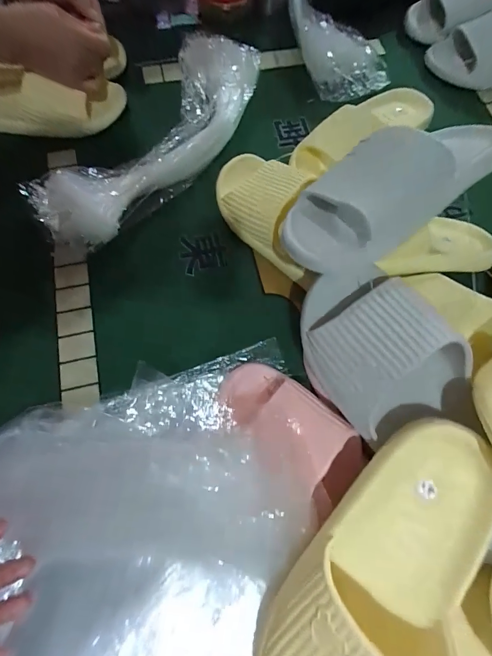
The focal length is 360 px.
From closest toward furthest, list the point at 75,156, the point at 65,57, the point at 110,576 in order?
the point at 110,576
the point at 65,57
the point at 75,156

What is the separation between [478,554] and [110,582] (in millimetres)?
288

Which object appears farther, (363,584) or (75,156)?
(75,156)

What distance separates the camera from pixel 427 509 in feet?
0.86

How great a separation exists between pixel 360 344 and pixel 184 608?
0.26m

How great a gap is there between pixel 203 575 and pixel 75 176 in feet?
1.46

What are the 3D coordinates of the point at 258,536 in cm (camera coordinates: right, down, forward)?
(1.1, 17.3, 29.4)

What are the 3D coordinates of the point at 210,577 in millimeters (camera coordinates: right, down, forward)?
(-30, 209, 297)

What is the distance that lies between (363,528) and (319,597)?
6.1 cm

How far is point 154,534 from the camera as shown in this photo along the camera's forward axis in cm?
30.6

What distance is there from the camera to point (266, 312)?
432 mm

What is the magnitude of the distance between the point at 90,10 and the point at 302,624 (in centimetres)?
67.5

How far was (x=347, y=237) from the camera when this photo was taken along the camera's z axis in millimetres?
323

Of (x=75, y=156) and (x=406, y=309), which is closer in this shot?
(x=406, y=309)

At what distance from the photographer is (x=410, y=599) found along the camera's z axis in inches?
9.96

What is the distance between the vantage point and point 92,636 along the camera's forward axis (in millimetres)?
286

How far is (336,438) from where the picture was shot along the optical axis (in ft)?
0.99

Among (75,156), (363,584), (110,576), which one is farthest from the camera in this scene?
(75,156)

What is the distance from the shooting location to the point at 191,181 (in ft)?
1.51

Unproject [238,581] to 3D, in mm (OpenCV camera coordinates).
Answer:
(-7, 210, 294)

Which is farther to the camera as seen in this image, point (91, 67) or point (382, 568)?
point (91, 67)

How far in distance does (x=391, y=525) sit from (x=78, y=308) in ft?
1.24

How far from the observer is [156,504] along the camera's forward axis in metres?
0.31
